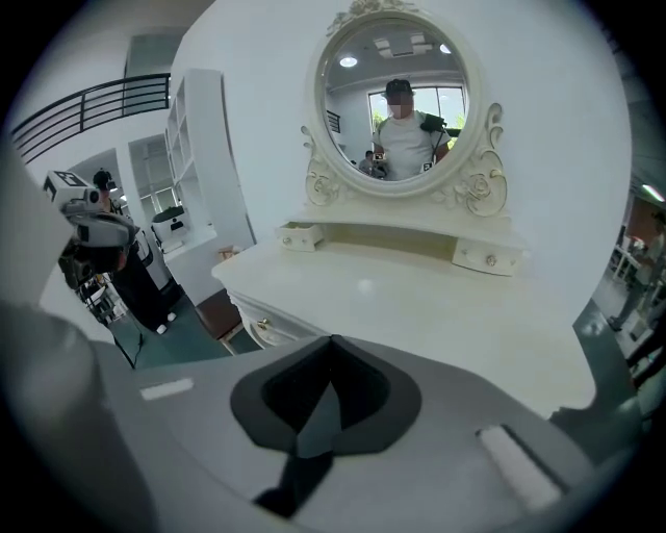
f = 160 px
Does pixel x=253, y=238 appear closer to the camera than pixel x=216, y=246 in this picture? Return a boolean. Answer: false
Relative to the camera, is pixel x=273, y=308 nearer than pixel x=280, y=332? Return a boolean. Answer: true
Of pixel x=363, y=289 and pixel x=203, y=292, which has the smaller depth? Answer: pixel x=363, y=289
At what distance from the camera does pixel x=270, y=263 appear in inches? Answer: 18.8 inches
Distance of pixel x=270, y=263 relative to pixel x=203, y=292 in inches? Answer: 33.6 inches
